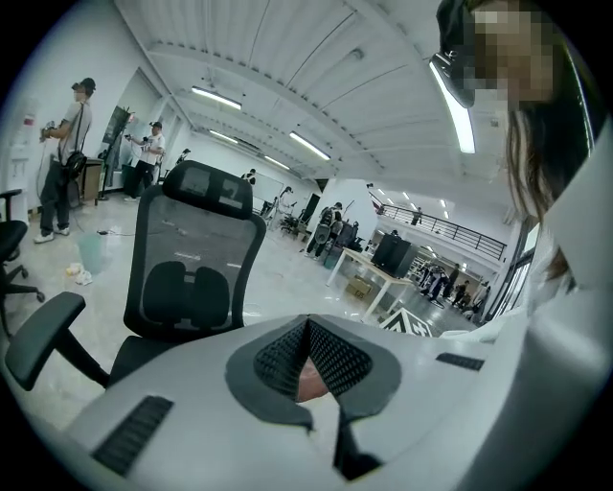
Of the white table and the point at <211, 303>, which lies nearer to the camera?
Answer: Closer: the point at <211, 303>
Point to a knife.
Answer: The camera can't see the knife from here.
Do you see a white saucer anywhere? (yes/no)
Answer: No.
